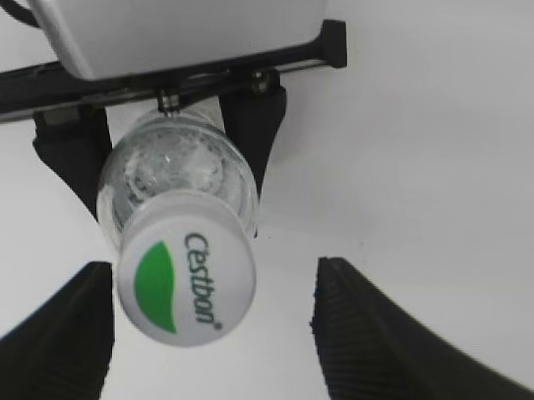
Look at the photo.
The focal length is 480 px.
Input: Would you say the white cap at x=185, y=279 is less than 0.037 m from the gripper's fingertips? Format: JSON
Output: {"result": true}
